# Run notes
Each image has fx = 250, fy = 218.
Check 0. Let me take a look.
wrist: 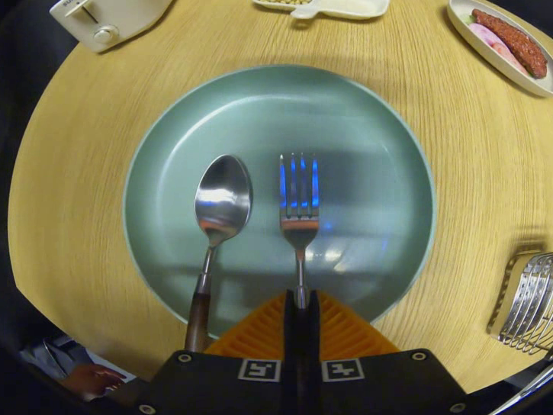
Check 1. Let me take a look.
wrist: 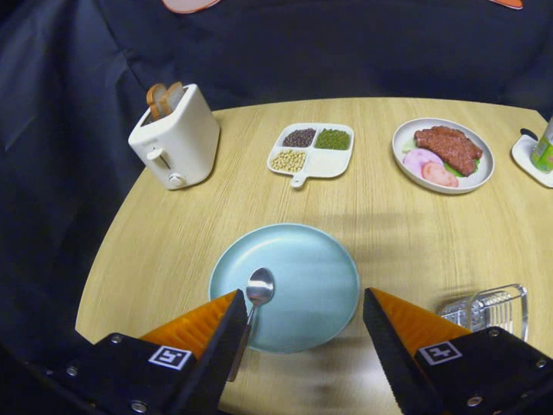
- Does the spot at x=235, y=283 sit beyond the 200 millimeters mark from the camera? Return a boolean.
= true
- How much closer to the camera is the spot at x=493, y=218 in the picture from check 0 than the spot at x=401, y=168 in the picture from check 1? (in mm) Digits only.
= 269
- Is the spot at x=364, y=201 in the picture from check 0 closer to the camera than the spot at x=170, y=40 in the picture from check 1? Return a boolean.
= true
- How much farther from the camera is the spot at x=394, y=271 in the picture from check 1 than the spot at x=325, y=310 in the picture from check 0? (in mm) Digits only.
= 197
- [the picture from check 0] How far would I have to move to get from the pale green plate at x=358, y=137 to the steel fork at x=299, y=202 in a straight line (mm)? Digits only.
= 69
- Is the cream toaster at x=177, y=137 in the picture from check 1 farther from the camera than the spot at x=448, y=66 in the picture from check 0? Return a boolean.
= true
